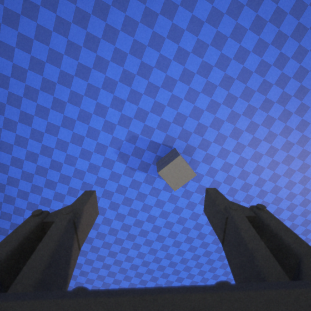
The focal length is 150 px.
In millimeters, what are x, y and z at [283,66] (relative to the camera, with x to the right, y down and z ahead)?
(179, -125, 206)

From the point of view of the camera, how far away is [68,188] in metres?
0.25

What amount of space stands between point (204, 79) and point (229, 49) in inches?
1.89

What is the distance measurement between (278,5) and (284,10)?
11 mm

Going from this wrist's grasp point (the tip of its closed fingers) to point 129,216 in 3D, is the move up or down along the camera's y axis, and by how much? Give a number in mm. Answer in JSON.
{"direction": "down", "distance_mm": 80}

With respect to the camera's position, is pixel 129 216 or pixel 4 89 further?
pixel 129 216

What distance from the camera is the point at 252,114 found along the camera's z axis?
225mm

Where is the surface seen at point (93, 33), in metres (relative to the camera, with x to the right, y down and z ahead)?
(-0.077, -0.152, 0.184)

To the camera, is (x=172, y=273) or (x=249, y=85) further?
(x=172, y=273)

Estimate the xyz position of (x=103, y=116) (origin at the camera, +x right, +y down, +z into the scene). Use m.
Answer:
(-0.077, -0.056, 0.215)

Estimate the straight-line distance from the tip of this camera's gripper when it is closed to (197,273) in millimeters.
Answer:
335

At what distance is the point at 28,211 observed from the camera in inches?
10.15

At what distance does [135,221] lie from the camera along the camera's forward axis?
0.28 metres

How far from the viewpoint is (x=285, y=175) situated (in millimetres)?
261

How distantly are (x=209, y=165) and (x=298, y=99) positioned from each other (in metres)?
0.16

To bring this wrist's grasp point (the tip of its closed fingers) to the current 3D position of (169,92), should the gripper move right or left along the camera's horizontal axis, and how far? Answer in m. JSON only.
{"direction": "right", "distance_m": 0.022}

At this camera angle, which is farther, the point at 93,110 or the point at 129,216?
the point at 129,216

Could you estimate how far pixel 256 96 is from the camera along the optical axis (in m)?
0.22

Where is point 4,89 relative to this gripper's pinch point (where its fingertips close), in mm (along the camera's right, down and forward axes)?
(-199, -121, 92)

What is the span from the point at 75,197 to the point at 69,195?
0.01m

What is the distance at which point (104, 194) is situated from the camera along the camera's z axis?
255mm

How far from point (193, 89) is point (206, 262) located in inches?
13.70

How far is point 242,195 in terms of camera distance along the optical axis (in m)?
0.27

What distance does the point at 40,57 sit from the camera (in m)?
0.19

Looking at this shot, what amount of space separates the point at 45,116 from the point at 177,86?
192 mm
